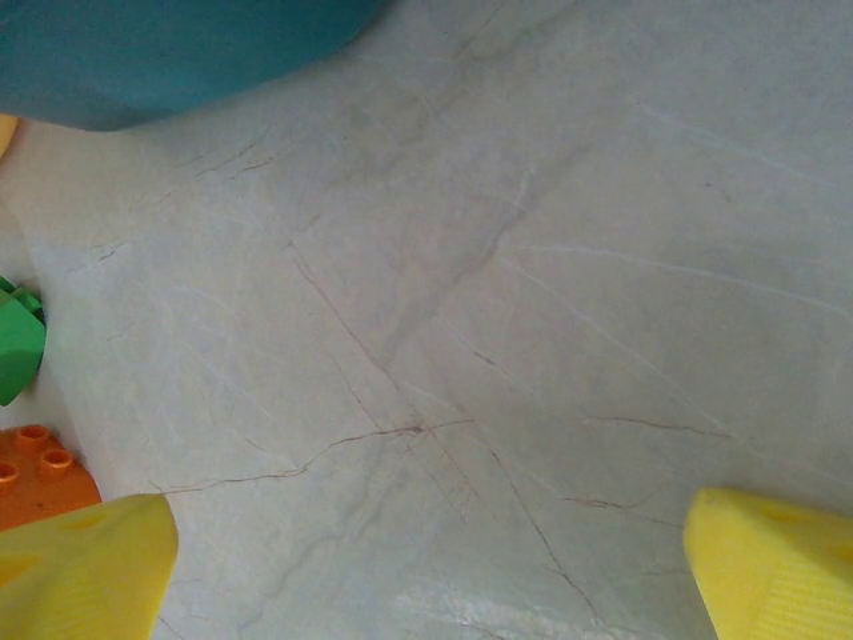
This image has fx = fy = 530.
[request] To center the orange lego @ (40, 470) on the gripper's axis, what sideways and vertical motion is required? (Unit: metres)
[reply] The alignment correction needed for the orange lego @ (40, 470) in the gripper's frame is 0.128 m to the left and 0.048 m down.
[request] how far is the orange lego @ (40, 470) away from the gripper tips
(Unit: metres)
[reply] The fingertips are 0.152 m from the orange lego @ (40, 470).
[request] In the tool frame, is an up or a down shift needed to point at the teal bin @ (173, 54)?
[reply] To aim directly at the teal bin @ (173, 54), the end effector must shift, in its own frame, up.
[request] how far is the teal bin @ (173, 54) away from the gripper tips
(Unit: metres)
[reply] The fingertips are 0.103 m from the teal bin @ (173, 54).
